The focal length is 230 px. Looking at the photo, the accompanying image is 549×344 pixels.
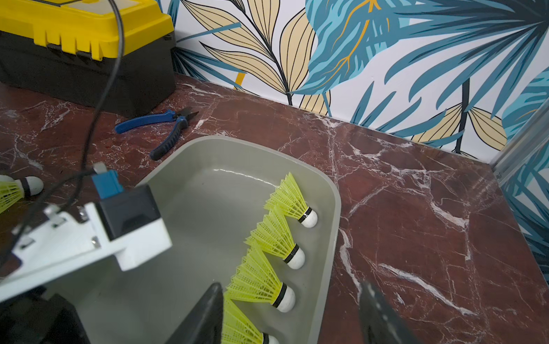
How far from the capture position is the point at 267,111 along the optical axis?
0.569 meters

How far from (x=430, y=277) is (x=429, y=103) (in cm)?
36.8

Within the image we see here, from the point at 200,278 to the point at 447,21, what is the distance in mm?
587

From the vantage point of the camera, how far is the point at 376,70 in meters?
0.509

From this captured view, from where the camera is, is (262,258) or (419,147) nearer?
(262,258)

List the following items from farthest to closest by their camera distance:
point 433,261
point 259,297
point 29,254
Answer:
point 433,261 > point 259,297 > point 29,254

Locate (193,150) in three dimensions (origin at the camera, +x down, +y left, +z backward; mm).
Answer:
(-33, 127, -383)

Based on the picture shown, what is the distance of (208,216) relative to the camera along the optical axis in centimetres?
36.3

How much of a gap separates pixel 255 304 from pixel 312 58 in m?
0.485

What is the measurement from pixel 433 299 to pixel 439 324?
28mm

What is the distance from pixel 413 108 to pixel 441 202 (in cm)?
22.3

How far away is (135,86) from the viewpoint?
0.461 metres

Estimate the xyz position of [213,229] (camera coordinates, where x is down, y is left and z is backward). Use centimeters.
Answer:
(7.6, 8.6, -34.9)

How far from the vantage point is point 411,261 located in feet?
1.124

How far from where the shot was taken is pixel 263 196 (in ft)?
1.293

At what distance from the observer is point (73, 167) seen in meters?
0.412

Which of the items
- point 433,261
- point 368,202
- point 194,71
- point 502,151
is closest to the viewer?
point 433,261

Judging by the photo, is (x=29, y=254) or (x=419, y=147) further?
(x=419, y=147)

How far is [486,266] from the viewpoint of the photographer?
13.56 inches

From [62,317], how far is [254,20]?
0.561m

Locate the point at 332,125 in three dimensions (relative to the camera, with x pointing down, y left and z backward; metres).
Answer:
(-0.106, -0.143, -0.557)

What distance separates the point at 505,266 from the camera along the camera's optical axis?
13.64 inches

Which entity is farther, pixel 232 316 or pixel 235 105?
pixel 235 105
